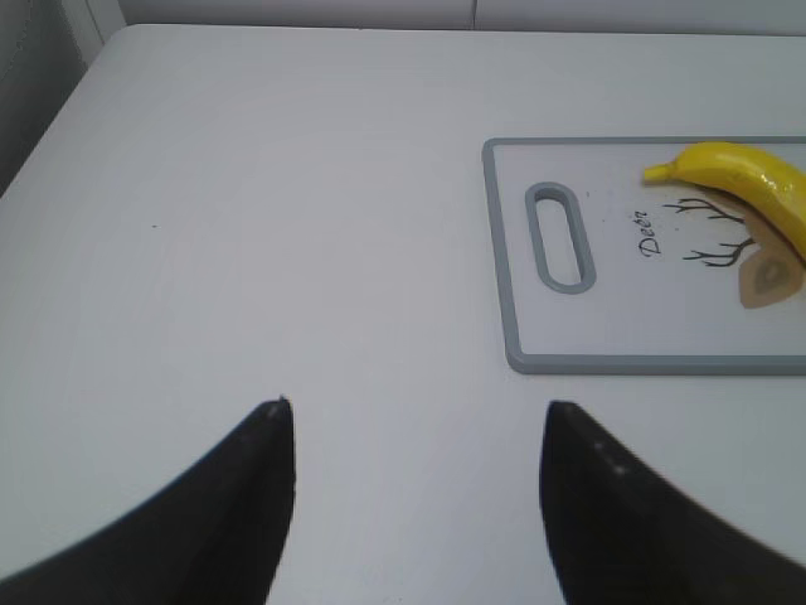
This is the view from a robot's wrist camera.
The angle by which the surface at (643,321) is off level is 0°.
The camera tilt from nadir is 38°.
